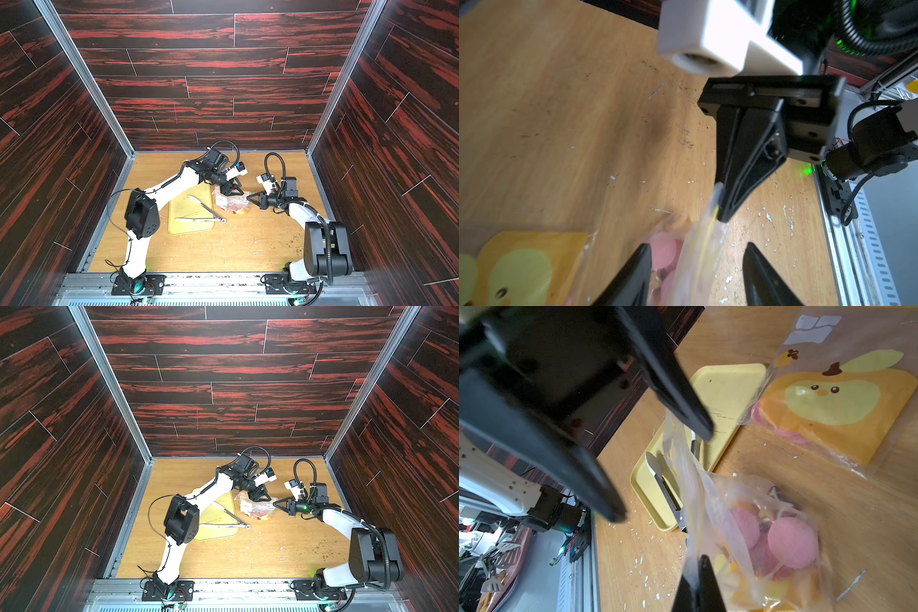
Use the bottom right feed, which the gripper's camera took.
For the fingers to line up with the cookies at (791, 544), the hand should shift 8.4 cm to the right.
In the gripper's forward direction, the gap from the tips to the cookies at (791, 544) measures 6.2 cm.
